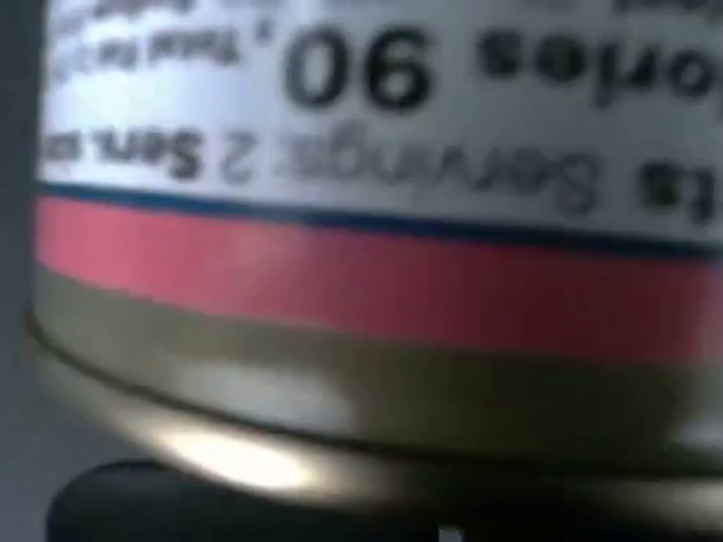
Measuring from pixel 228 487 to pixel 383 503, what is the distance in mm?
11

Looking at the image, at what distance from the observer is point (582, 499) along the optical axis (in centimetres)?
3.0

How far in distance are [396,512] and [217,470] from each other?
13 mm

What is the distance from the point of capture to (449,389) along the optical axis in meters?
0.033

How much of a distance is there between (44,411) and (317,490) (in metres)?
0.101

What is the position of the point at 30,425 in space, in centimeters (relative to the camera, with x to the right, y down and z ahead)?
(-7.1, 3.3, 11.0)

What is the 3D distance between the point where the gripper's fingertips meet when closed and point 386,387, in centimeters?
7.6

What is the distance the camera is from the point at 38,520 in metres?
0.115

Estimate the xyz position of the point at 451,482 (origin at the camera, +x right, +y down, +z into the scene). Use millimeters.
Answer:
(6, 14, 31)

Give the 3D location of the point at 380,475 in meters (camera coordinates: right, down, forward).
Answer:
(0.001, 0.014, 0.034)

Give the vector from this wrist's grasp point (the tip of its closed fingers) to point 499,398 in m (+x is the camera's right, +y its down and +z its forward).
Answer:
(-0.009, -0.010, -0.075)

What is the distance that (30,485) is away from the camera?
0.113m

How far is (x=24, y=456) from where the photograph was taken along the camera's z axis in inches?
4.39

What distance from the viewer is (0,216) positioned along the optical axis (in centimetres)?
9.9

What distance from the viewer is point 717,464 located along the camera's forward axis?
33mm

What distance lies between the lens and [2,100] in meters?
0.094

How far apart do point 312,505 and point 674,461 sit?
26mm

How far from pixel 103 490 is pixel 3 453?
100 millimetres

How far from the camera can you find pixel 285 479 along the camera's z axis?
0.112 feet

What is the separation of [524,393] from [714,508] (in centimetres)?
1.4
